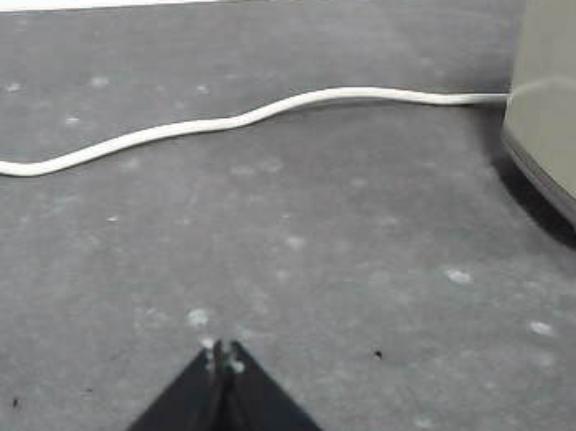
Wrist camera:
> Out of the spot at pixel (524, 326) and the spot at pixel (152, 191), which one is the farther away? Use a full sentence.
Of the spot at pixel (524, 326) and the spot at pixel (152, 191), the one farther from the camera is the spot at pixel (152, 191).
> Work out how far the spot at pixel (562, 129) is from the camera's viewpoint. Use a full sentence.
The spot at pixel (562, 129) appears at a camera distance of 37.0cm.
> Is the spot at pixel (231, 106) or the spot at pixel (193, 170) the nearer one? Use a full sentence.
In the depth comparison of the spot at pixel (231, 106) and the spot at pixel (193, 170), the closer one is the spot at pixel (193, 170).
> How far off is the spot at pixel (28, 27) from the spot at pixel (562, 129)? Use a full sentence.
The spot at pixel (28, 27) lies at a distance from the spot at pixel (562, 129) of about 49.7cm.
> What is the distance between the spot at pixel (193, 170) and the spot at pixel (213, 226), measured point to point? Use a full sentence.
The real-world distance between the spot at pixel (193, 170) and the spot at pixel (213, 226) is approximately 6.5cm.
